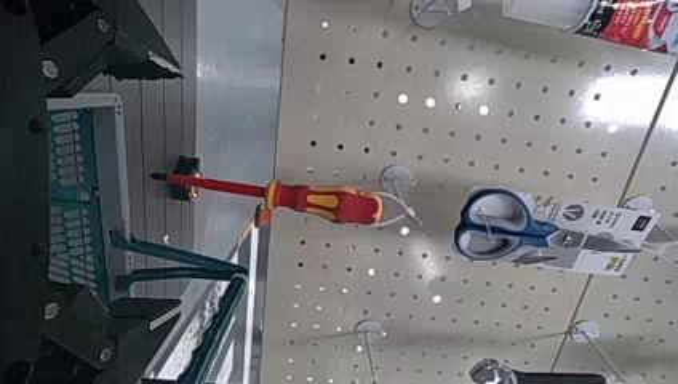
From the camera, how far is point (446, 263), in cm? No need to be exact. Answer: About 42 cm.
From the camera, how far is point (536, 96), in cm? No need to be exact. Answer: About 36 cm.
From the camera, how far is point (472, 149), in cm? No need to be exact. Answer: About 37 cm.
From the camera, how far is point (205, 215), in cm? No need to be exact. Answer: About 179 cm.
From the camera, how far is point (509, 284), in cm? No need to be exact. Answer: About 43 cm.
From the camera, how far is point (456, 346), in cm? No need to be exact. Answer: About 45 cm.
